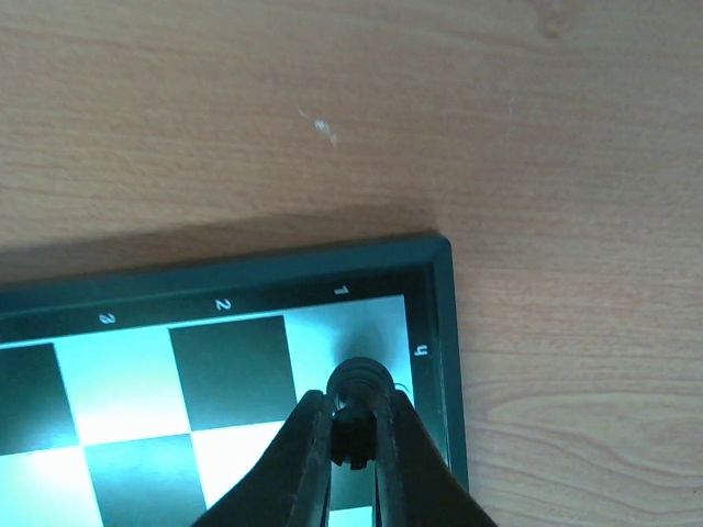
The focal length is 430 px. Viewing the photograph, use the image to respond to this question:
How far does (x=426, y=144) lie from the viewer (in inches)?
4.90

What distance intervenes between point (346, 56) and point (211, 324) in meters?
0.082

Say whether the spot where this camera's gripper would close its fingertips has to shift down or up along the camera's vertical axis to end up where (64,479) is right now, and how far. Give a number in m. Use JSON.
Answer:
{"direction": "down", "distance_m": 0.029}

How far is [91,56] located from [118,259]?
57mm

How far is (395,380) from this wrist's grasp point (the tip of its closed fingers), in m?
0.028

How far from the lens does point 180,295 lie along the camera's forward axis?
0.374ft

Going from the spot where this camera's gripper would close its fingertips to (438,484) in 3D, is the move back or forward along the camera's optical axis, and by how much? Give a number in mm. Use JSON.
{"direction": "back", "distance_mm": 39}

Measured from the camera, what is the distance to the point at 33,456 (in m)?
0.122

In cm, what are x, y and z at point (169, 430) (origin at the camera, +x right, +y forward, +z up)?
(-5.2, 12.2, -4.8)

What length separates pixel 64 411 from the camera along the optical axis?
0.392ft

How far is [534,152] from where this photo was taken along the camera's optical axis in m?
0.126

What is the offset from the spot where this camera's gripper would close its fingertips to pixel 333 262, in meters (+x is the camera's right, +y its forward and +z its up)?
(-0.006, 0.019, 0.034)

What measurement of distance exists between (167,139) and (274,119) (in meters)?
0.031

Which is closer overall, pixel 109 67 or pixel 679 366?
pixel 109 67

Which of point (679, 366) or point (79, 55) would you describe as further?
point (679, 366)

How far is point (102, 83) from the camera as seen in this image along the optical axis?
4.65 inches

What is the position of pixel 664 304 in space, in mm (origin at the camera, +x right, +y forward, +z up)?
(100, 137, -13)

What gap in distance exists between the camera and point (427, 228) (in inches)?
5.08

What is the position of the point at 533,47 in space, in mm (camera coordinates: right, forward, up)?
(51, 120, 61)

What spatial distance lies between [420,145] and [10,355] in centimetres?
12.7

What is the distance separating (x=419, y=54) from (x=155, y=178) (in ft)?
0.272

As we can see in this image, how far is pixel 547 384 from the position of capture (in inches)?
5.55

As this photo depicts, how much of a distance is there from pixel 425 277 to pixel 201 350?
0.210 feet

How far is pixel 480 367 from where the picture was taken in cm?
13.9
